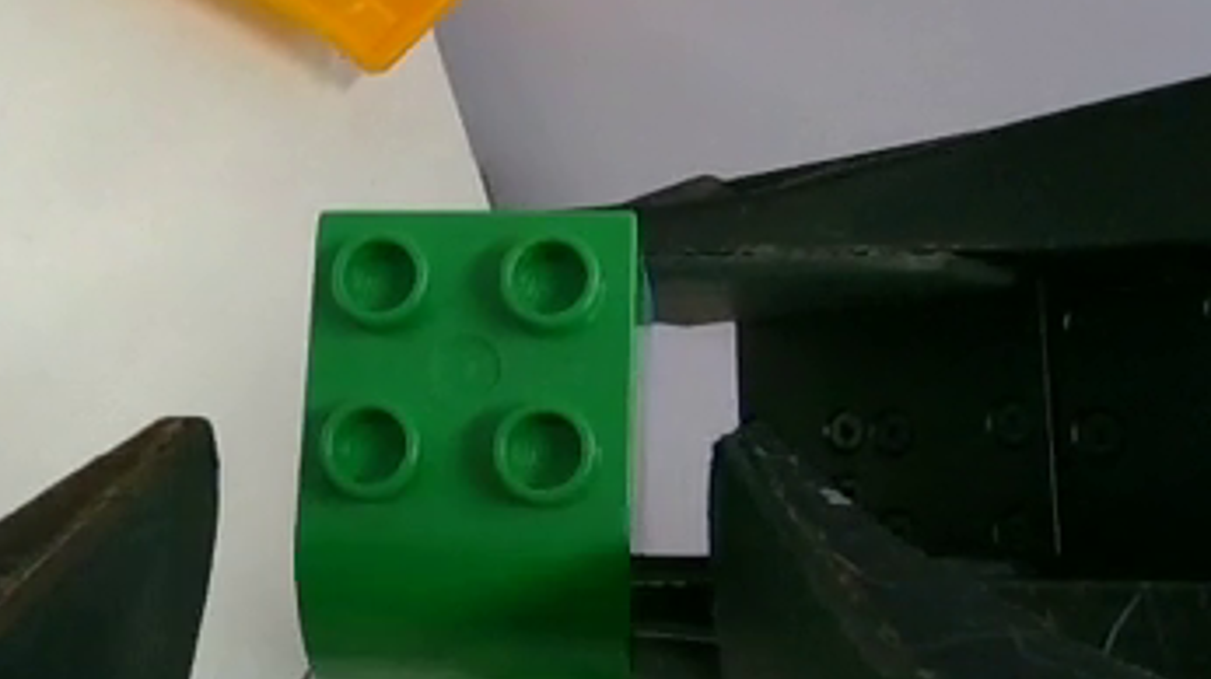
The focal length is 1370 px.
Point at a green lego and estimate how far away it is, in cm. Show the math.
Location: (467, 456)
Opposite edges: (305, 453), (630, 462)
Size in pixels = sqrt((630 - 305)^2 + (462 - 453)^2) = 325 px
Actual size: about 3.2 cm
Distance from the camera = focal length * actual size / size in pixels = 1370 * 3.2 / 325 = 13.5 cm
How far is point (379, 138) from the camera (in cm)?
66.5
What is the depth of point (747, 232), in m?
0.156
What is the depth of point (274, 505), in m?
0.563
